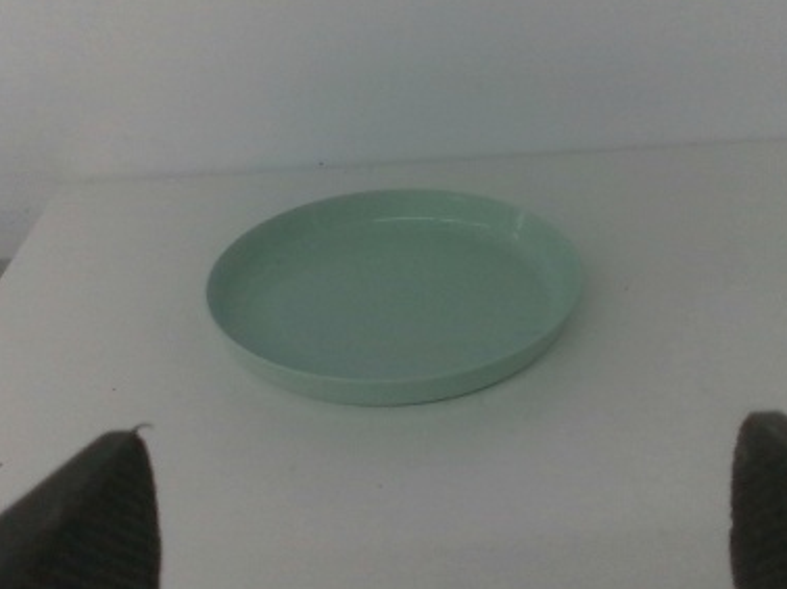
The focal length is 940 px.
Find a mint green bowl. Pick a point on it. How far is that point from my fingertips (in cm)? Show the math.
Where the fingertips would meet: pixel (443, 495), depth ≈ 11.9 cm
Mint green bowl: pixel (393, 293), depth ≈ 48.3 cm
Ahead = object depth − fingertip depth = 48.3 − 11.9 = 36.4 cm
Right of the fingertips ≈ -1.3 cm
Down from the fingertips ≈ -0.8 cm
Distance = √(ahead² + right² + down²) = √(36.4² + (-1.3)² + (-0.8)²) = 36.4 cm
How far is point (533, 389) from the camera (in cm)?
41.2
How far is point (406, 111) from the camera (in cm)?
61.7
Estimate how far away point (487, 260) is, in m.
0.508
